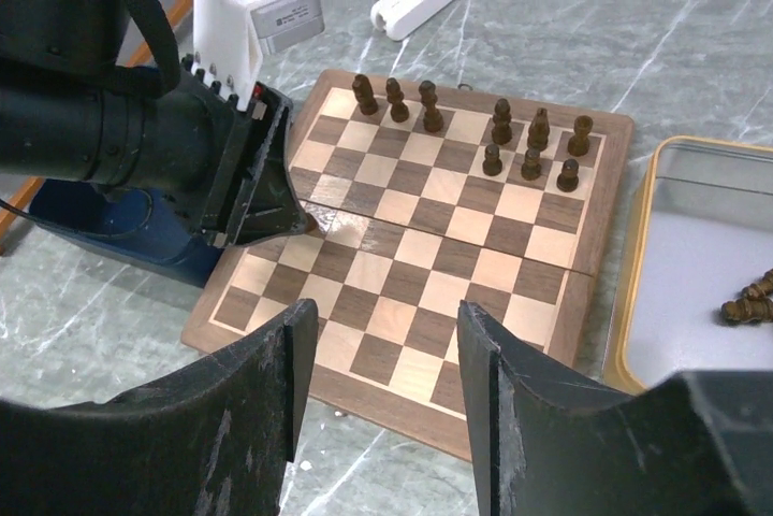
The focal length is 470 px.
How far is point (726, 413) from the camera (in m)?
0.03
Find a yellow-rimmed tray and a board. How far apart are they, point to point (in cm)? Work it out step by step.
Yellow-rimmed tray: pixel (742, 209), depth: about 34.7 cm
Board: pixel (435, 233), depth: about 36.2 cm
Difference across the image: about 23.1 cm
Depth difference = 36.2 - 34.7 = 1.5 cm
Distance = sqrt(difference across the image^2 + depth difference^2) = sqrt(23.1^2 + 1.5^2) = 23.1 cm
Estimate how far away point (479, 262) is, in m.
0.34
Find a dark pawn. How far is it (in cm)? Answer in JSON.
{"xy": [394, 91], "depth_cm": 38.5}
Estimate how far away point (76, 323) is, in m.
0.42
